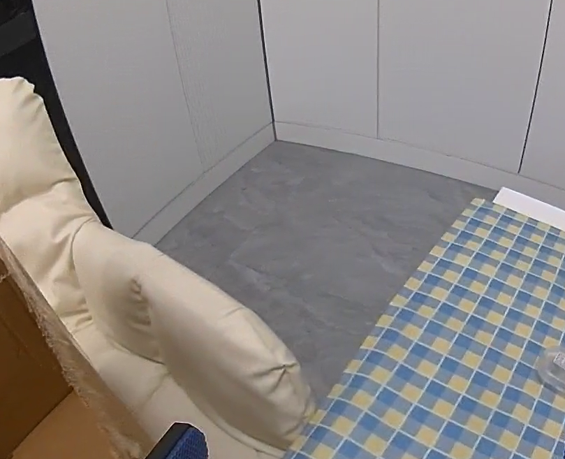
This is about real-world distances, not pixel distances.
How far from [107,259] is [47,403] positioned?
0.169m

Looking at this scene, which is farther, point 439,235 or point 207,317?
point 439,235

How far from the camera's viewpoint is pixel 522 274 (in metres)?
0.382

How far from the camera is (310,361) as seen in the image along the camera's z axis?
2.862 ft

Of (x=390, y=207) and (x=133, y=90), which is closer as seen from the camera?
(x=133, y=90)

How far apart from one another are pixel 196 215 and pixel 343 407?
1100mm

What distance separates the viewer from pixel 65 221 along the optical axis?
464 millimetres

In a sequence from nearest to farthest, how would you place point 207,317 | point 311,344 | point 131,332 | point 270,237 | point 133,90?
1. point 207,317
2. point 131,332
3. point 311,344
4. point 133,90
5. point 270,237

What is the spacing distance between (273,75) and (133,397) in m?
1.285

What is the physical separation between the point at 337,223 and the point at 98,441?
36.71 inches

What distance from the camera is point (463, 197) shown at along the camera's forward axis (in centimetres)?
120.9

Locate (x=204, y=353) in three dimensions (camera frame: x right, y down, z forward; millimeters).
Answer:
(-64, 93, 323)

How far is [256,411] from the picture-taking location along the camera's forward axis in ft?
1.033

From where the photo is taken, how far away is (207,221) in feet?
4.308

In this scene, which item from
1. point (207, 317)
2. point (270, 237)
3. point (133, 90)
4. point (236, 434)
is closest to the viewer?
point (207, 317)

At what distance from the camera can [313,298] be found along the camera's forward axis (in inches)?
39.50

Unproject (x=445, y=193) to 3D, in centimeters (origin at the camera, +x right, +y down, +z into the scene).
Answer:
(48.8, -12.1, 124.0)

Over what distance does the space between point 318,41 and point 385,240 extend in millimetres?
681

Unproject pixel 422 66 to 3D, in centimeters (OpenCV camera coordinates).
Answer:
(37.5, -48.6, 113.3)

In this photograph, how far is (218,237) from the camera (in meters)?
1.242

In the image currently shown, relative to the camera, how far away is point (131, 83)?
1.045 meters

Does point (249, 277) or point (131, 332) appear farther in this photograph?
point (249, 277)

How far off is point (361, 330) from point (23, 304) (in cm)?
72.2
